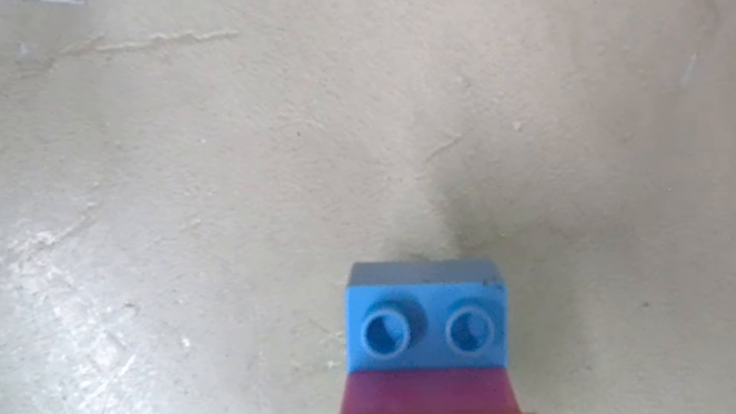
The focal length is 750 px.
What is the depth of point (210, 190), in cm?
20.1
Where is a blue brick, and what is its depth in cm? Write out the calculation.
Position in the image: (421, 310)
Edges: (346, 317), (507, 313)
Size in the image = √((507 − 346)² + (317 − 313)²) = 161 px
Actual size ≈ 3.0 cm
Distance = focal length × actual size / size in the image = 750 × 3.0 / 161 = 14.0 cm
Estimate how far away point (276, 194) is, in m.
0.202
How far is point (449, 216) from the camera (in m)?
0.204
